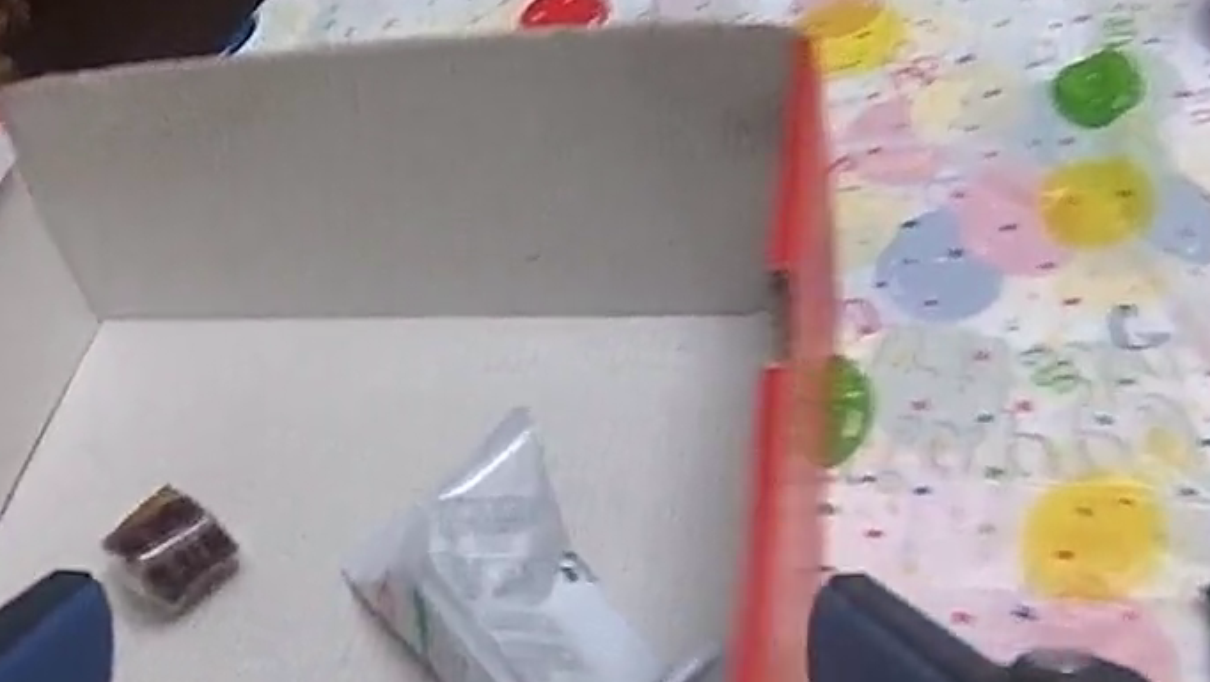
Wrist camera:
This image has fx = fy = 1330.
### Say the small dark wrapped snack at pixel [172, 547] is blown rightward. Does it drift toward the edge or the middle of the image?
The middle

### Does dragging the small dark wrapped snack at pixel [172, 547] leftward take it away from the middle of the image?
Yes

